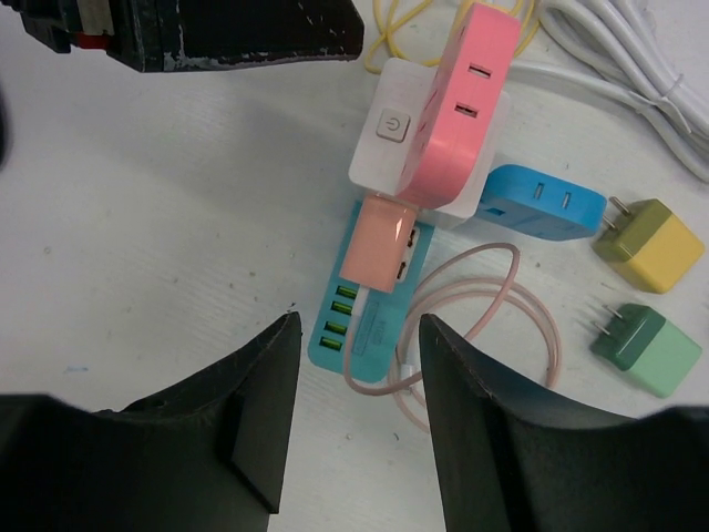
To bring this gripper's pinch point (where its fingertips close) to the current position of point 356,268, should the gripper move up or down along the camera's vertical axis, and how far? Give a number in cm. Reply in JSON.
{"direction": "up", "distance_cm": 2.0}

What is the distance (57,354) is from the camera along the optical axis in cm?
28.3

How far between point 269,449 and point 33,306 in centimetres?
26.4

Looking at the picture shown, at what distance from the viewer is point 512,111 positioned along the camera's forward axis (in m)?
0.28

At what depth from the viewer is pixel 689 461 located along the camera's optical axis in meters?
0.03

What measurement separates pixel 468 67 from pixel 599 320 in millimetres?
215

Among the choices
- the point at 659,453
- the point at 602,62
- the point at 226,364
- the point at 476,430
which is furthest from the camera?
the point at 602,62

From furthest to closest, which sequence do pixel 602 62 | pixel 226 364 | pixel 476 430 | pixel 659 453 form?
pixel 602 62
pixel 226 364
pixel 476 430
pixel 659 453

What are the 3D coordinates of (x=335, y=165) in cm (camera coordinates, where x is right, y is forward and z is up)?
(-1.8, 28.0, 6.9)

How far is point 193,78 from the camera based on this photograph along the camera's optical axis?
0.28 m

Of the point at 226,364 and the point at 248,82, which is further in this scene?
the point at 248,82

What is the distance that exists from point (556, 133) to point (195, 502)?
0.952 ft

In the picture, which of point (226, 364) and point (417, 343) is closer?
point (226, 364)

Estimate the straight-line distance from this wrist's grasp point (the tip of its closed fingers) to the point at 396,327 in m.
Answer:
0.11

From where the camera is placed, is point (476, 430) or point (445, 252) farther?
point (445, 252)

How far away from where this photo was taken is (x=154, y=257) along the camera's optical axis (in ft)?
0.92

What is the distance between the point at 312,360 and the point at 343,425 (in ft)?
0.20

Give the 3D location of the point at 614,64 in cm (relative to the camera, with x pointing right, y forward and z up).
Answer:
(15.8, 27.1, 13.1)

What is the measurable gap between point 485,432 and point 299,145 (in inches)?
9.56

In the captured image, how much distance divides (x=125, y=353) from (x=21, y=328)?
0.07 m

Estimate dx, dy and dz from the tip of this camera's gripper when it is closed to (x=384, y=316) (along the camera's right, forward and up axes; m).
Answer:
(0.014, 0.103, -0.007)

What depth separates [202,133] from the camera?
0.28m

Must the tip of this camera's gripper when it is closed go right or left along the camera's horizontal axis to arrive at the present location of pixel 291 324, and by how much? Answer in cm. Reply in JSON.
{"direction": "left", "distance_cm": 2.0}

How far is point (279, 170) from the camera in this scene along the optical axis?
11.00 inches

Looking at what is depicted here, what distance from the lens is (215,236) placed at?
0.28 meters

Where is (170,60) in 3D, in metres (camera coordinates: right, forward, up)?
(-0.047, 0.105, 0.052)

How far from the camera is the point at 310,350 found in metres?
0.26
